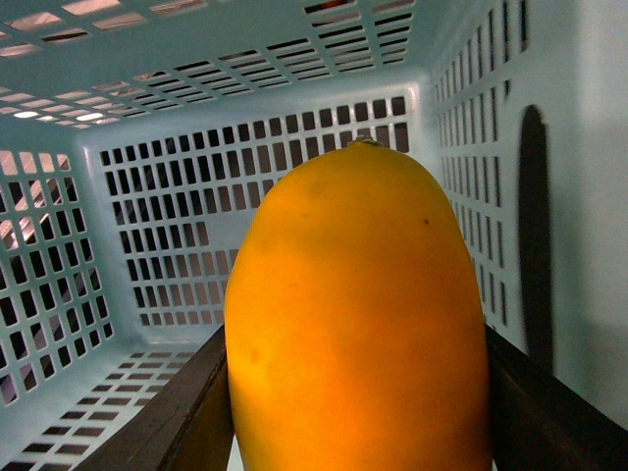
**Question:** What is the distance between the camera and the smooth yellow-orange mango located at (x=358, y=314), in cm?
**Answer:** 6.9 cm

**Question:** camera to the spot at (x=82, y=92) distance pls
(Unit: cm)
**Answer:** 24.7 cm

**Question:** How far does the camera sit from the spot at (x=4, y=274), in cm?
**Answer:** 27.7 cm

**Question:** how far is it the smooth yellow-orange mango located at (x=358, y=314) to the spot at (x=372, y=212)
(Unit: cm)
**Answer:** 1.9 cm

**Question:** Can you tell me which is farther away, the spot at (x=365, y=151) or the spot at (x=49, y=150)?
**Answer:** the spot at (x=49, y=150)

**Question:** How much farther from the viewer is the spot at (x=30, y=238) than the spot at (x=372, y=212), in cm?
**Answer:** 23.2 cm

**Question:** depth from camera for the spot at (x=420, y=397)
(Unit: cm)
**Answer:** 6.8 cm

